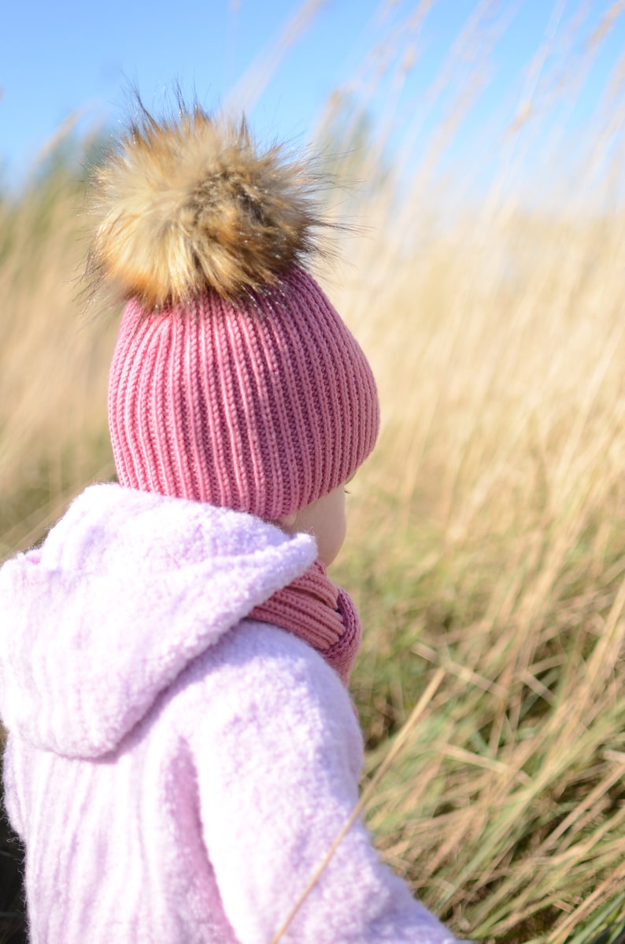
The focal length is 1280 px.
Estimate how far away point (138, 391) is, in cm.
82.3
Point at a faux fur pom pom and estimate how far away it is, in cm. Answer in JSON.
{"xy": [200, 212], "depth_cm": 81.1}
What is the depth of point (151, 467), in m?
0.828
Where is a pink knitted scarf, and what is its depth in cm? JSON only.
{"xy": [316, 617], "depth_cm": 81.5}
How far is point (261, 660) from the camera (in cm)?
74.4
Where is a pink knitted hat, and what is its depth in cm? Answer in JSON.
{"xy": [225, 326], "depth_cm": 80.7}
